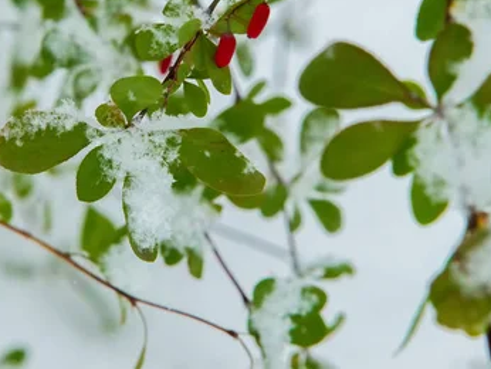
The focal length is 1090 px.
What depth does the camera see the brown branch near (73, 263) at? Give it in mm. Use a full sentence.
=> From where the picture was taken, the brown branch near (73, 263) is about 318 millimeters away.
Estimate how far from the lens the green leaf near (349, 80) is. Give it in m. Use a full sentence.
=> From the viewpoint of this photo, the green leaf near (349, 80) is 0.258 meters away.
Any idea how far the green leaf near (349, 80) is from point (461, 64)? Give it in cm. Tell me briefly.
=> Straight-line distance, the green leaf near (349, 80) to point (461, 64): 2.7 centimeters.
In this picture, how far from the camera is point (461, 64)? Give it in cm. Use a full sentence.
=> The range from the camera to point (461, 64) is 25.7 centimeters.
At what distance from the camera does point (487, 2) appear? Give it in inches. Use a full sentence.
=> The estimated depth of point (487, 2) from the camera is 10.5 inches.
